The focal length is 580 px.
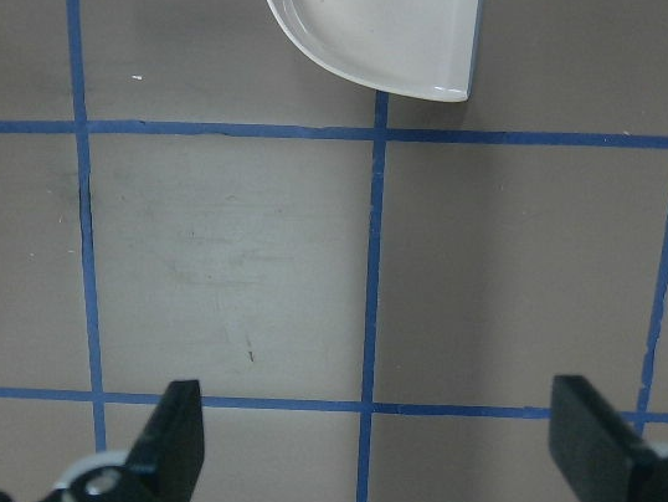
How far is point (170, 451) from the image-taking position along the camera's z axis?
0.378ft

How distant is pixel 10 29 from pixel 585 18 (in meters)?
0.441

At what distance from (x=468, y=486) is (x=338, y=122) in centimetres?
34.3

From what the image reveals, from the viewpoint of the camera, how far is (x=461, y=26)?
1.419 feet

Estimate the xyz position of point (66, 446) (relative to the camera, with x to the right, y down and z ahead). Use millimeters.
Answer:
(-244, 178, 531)

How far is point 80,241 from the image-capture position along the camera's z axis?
0.485 m

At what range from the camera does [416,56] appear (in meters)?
0.438

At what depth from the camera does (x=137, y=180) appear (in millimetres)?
472

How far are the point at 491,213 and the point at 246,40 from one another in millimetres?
236

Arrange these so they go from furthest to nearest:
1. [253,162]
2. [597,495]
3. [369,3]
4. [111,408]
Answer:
1. [111,408]
2. [253,162]
3. [369,3]
4. [597,495]

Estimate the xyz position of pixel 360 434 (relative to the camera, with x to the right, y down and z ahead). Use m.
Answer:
(0.024, 0.163, 0.519)

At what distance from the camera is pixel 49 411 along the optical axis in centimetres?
52.3

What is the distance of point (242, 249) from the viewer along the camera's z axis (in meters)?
0.483

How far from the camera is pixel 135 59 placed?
45.0 centimetres

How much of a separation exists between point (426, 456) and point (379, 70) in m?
0.335

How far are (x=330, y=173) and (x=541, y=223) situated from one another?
175 millimetres

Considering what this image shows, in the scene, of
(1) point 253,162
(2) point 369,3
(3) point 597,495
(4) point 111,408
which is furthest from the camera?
(4) point 111,408

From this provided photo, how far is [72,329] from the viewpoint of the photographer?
0.504m

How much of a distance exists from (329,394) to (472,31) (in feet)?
1.048

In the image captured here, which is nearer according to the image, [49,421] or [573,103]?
[573,103]

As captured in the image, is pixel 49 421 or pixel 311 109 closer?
pixel 311 109

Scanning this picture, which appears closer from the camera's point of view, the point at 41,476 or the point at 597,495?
the point at 597,495

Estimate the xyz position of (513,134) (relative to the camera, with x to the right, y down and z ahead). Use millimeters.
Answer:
(141, -91, 454)
